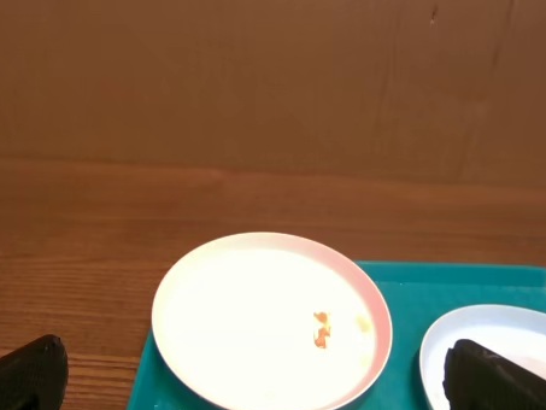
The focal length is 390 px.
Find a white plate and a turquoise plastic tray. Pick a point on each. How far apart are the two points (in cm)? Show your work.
White plate: at (246, 290), depth: about 35.2 cm
Turquoise plastic tray: at (426, 290), depth: about 38.3 cm
Difference in the image plane: about 17.6 cm
Depth difference = 38.3 - 35.2 = 3.1 cm
Total distance = sqrt(difference in the image plane^2 + depth difference^2) = sqrt(17.6^2 + 3.1^2) = 17.9 cm
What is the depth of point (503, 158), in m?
0.608
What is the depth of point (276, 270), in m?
0.369
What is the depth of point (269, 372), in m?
0.286
